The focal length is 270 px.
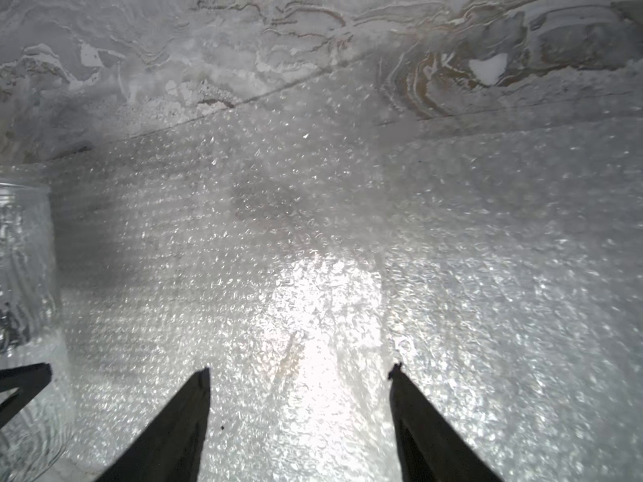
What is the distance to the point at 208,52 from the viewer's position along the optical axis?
22.6 centimetres

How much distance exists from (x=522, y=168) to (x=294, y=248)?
159mm

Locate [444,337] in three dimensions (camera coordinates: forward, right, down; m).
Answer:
(0.191, 0.083, 0.061)

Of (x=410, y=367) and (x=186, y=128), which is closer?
(x=410, y=367)

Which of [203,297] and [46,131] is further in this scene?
[46,131]

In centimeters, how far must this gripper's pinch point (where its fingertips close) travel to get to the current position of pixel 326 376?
12.5

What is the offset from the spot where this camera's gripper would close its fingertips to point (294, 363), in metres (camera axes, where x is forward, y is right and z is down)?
(0.120, -0.017, 0.042)

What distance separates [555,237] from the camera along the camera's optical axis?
0.576 ft

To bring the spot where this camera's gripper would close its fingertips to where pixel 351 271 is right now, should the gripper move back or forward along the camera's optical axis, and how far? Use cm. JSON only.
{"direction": "forward", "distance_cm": 10.7}

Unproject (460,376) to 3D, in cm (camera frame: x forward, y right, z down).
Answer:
(18.9, 9.2, 8.5)

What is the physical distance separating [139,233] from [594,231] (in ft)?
1.129

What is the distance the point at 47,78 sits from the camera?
270mm

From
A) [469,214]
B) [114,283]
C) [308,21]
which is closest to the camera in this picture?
[469,214]

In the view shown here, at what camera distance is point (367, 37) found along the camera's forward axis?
0.198 metres

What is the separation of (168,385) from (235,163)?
20.0 cm

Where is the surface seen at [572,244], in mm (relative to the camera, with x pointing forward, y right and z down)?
(174, 151, 2)

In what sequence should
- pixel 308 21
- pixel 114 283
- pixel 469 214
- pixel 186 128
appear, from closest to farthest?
pixel 469 214, pixel 308 21, pixel 186 128, pixel 114 283

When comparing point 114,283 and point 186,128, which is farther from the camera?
point 114,283

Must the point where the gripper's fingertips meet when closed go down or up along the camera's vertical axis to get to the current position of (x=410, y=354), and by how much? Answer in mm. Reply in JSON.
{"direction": "down", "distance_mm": 25}

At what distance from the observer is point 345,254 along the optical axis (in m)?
0.204

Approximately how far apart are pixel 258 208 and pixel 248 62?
0.113m

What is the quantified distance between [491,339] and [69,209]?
0.395 m

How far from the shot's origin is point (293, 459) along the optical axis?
0.219 m

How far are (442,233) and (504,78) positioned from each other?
10.0 cm

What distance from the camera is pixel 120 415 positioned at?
10.16 inches

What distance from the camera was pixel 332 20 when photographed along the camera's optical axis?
203 millimetres

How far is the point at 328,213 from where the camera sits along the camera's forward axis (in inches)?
8.11
